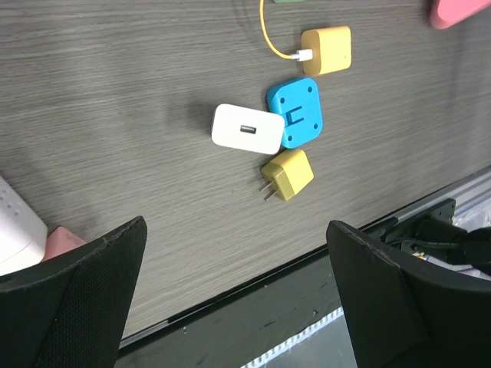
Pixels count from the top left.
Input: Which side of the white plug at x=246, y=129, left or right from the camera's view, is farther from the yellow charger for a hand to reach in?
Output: left
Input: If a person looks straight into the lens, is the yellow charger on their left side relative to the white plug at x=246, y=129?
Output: yes
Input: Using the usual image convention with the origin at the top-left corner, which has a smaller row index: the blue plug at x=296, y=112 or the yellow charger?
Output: the yellow charger
